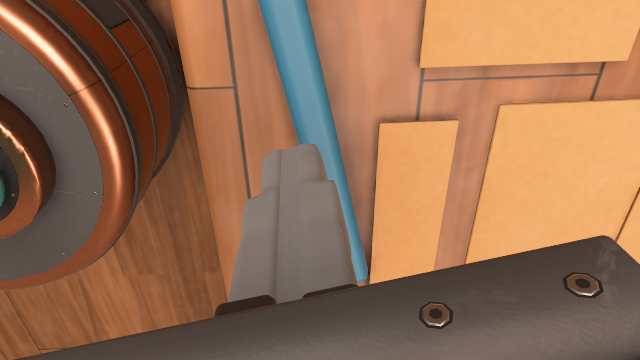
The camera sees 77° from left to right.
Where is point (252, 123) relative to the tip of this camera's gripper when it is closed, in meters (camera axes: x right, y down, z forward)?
(-0.033, -0.031, 0.096)

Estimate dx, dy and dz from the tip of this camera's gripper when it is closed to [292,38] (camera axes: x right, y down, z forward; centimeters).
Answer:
(-0.5, -6.8, 5.5)

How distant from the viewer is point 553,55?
0.764 ft

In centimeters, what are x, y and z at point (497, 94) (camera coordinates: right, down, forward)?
(10.9, -5.2, 24.9)

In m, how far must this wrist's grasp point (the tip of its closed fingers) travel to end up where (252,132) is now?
0.11

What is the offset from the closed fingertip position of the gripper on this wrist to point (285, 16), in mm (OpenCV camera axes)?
(-8, -77, 49)

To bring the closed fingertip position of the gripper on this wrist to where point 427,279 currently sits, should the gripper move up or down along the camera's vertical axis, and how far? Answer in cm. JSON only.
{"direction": "down", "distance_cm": 2.0}

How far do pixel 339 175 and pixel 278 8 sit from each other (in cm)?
10.2

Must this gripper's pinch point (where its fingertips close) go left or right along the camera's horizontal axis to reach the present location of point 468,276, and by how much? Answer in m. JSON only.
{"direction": "right", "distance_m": 0.032}

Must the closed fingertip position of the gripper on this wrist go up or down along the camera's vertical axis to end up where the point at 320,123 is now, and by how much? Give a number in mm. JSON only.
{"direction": "up", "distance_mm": 28}

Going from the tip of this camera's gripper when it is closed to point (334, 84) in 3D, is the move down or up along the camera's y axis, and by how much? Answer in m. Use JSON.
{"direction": "up", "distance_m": 0.052}

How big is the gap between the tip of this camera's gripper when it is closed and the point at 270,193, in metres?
0.03

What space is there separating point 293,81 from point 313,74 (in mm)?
11

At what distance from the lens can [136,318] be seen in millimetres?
1425

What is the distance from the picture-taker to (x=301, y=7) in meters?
0.20

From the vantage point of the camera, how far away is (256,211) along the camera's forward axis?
0.376 feet

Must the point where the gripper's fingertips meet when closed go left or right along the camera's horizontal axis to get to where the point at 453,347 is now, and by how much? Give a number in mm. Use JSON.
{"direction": "right", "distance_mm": 26}

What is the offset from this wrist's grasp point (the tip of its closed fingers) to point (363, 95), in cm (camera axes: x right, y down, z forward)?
(3.5, -4.7, 9.1)

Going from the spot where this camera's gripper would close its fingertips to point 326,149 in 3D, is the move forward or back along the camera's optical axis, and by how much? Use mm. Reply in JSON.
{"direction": "forward", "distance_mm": 88}

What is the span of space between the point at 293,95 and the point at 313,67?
1.9cm
